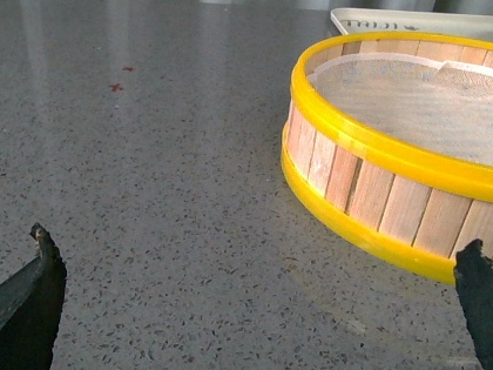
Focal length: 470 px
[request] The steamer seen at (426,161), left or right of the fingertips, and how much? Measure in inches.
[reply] 3.5 inches right
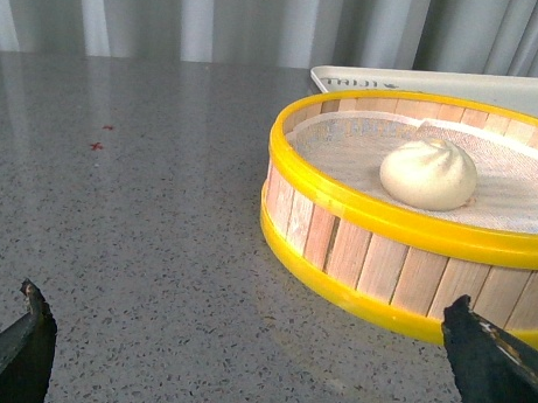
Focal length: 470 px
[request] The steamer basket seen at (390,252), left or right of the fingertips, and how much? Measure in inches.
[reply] 3.2 inches right
